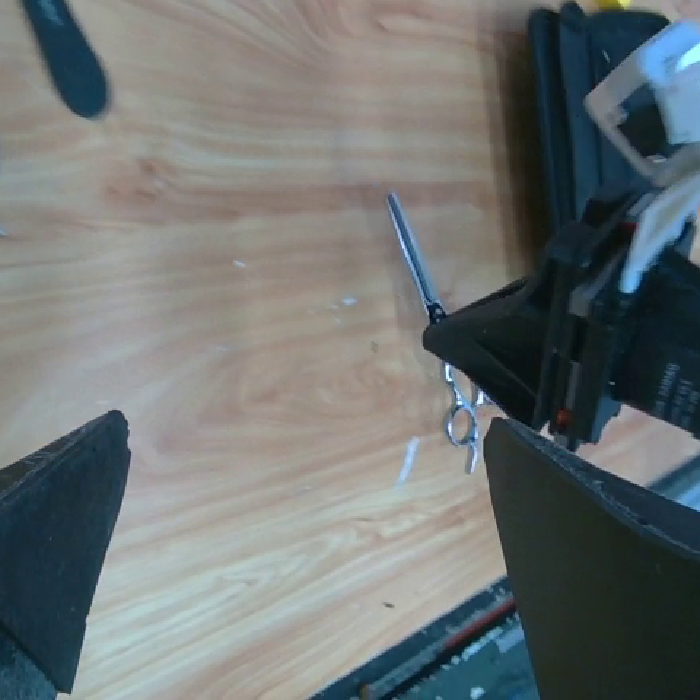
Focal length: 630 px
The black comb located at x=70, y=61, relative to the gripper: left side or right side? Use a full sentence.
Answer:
To grasp the black comb located at x=70, y=61, the jaws have to slide left.
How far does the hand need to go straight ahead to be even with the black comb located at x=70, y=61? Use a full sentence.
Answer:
The forward offset of the black comb located at x=70, y=61 from the gripper's fingertips along the gripper's pointing direction is 15.6 cm.
